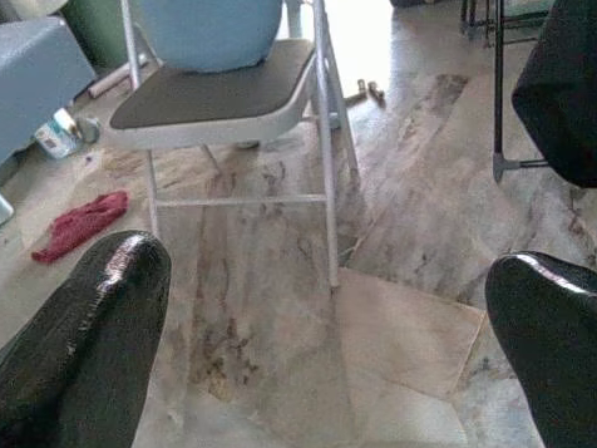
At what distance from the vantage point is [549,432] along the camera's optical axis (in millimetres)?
84

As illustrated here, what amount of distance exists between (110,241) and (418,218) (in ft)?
3.564

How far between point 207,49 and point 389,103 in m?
0.695

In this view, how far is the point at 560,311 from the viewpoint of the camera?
78 mm

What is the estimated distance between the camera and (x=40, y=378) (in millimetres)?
60

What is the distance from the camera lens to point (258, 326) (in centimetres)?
101.7

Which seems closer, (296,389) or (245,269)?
(296,389)

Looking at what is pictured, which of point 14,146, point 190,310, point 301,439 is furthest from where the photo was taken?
point 190,310

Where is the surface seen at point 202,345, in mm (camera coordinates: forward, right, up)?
(1015, -193, -244)

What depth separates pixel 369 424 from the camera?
2.712 ft

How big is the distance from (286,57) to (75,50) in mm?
647

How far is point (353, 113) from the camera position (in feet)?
4.933

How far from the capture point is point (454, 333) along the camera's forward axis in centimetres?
90.8

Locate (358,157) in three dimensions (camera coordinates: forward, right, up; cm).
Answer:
(134.4, 15.6, 17.5)

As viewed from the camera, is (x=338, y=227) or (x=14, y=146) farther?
(x=338, y=227)

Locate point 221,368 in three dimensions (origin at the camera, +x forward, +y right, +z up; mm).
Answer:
(966, -148, -276)

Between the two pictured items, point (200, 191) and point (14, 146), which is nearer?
point (14, 146)

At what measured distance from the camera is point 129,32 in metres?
1.039

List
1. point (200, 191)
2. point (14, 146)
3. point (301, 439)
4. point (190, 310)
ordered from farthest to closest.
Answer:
point (200, 191), point (190, 310), point (301, 439), point (14, 146)

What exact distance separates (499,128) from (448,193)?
0.587 feet

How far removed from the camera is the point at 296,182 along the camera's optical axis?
1.324 meters

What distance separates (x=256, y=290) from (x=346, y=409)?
338mm

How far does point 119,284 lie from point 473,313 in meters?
0.933
